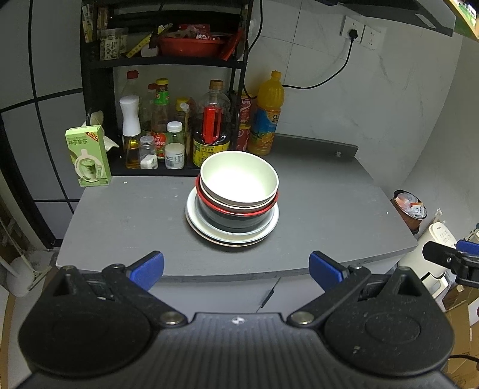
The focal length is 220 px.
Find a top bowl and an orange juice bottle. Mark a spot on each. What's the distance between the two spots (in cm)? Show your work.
Top bowl: at (238, 179), depth ≈ 48.7 cm
Orange juice bottle: at (271, 91), depth ≈ 60.0 cm
Gap across the image ≈ 29.2 cm
Depth gap = 60.0 - 48.7 = 11.3 cm
Straight-line distance = √(gap across the image² + depth gap²) = √(29.2² + 11.3²) = 31.3 cm
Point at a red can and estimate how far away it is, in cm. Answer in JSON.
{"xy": [245, 135], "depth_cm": 70.6}
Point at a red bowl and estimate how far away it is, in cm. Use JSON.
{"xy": [202, 196], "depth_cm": 41.0}
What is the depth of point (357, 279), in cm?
8.0
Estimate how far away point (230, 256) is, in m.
0.44
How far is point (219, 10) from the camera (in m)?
0.46
